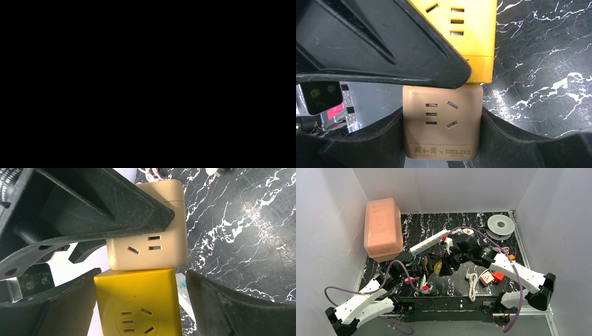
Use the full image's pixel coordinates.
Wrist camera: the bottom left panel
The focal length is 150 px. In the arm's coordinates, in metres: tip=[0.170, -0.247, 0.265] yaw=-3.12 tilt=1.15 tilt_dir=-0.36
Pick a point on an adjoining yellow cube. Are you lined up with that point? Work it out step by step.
Adjoining yellow cube: pixel (137, 308)
Spot straight below the gripper: (284, 230)
Offset right in the picture ≈ 0.044 m (measured parallel to the ground, though from here the point appears left of the landing spot)
Offset up in the picture ≈ 0.007 m (measured parallel to the ground, though from here the point appears below the landing spot)
Picture right, in the arm's axes = (cos(yaw), sin(yaw)) = (cos(-3.12), sin(-3.12)) = (-1.000, -0.022)
Picture up, in the arm's axes = (-sin(yaw), cos(yaw)) = (0.022, -1.000)
Move = offset right × picture right + offset up × picture up = 0.044 × (-1.000, -0.022) + 0.007 × (0.022, -1.000) = (-0.044, -0.008) m
Goal = tip + move = (0.170, -0.247) + (-0.044, -0.008) = (0.126, -0.255) m
Distance to move = √((-0.044)² + (-0.008)²) = 0.045 m
Lined up (within 0.02 m)? 0.045 ≥ 0.02, so no
